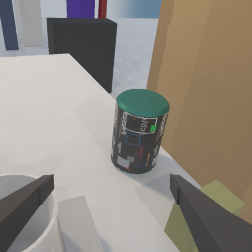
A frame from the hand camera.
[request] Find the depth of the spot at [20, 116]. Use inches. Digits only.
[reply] 17.5
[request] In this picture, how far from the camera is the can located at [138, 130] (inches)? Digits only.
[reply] 12.0
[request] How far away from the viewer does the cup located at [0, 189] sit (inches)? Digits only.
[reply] 8.5
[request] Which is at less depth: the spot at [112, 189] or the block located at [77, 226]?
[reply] block located at [77, 226]
